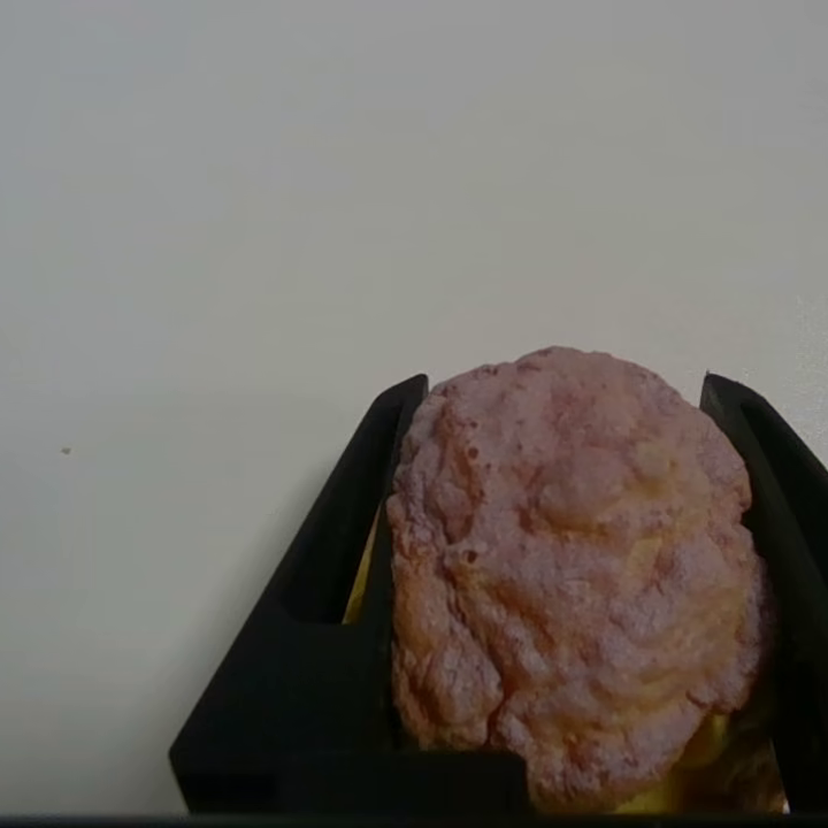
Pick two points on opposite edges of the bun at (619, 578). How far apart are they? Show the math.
Physical size ≈ 4.7 cm
Edge pixels: (394, 586), (764, 573)
Apparent size = √((764 - 394)² + (586 - 573)²) = 370 px
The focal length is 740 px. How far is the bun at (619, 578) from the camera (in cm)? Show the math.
Distance = focal length · physical size / apparent size = 740 · 4.7 / 370 = 9.4 cm
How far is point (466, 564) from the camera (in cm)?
8.9
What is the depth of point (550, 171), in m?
0.175
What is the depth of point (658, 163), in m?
0.176
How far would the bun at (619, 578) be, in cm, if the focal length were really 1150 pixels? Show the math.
Distance = focal length · physical size / apparent size = 1150 · 4.7 / 370 = 14.6 cm
